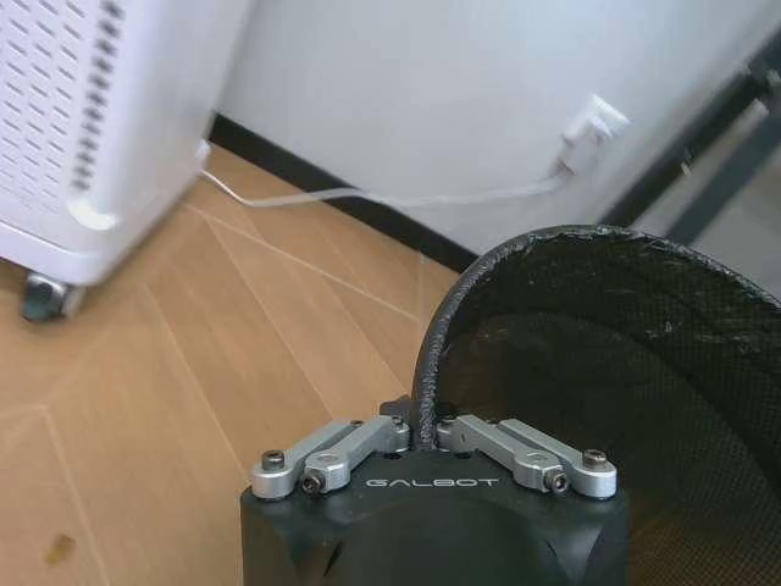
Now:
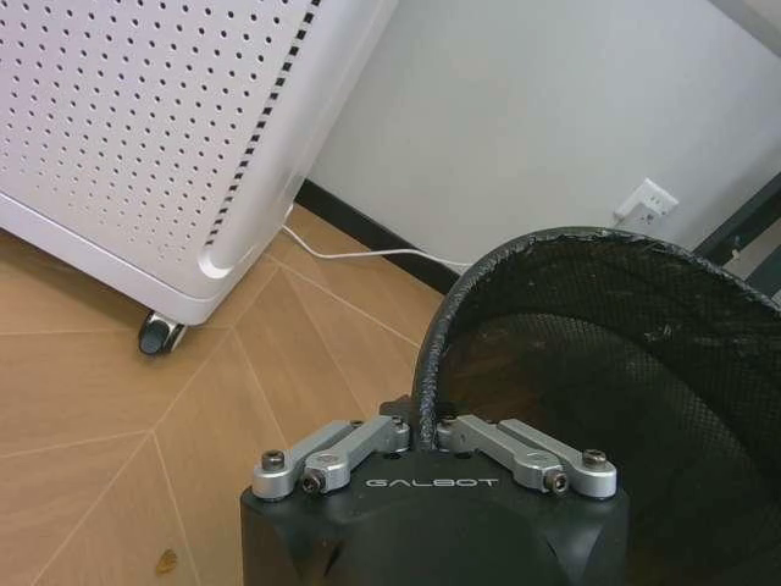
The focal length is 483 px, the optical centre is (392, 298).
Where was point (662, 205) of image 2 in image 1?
[611, 124]
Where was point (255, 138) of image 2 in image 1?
[103, 51]
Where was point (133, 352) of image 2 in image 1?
[17, 319]
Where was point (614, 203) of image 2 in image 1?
[561, 125]
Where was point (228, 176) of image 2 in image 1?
[79, 98]
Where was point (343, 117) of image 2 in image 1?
[260, 45]
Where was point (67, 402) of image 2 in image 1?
out of view
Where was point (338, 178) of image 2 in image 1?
[264, 117]
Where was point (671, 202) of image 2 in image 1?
[621, 120]
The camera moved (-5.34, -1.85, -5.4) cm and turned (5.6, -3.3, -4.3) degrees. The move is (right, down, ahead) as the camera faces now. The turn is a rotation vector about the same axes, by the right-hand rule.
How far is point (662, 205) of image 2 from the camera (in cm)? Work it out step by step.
Match in image 1: (611, 124)
Lens distortion: small
With the camera's turn undone = (611, 124) rotated by (-5.6, 3.3, 4.3) degrees = (649, 189)
Disparity in y = 189 - 205 = -16 px
Pixels from centre = 189 - 298 = -109 px
Depth = (focal length * move down - pixels from centre * move ahead) / disparity = (483 * (-1.85) - (-109) * (-5.4)) / (-16) = (-893.55 - 588.6) / (-16) = -1482.15 / (-16) = 92.6 cm
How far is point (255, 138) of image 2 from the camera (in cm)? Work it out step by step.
Match in image 1: (103, 51)
Lens distortion: small
With the camera's turn undone = (103, 51) rotated by (-5.6, 3.3, 4.3) degrees = (167, 96)
Disparity in x = 167 - 255 = -88 px
Pixels from centre = 167 - 392 = -225 px
Depth = (focal length * move right - pixels from centre * move ahead) / disparity = (483 * (-5.34) - (-225) * (-5.4)) / (-88) = (-2579.22 - 1215) / (-88) = -3794.22 / (-88) = 43.1 cm
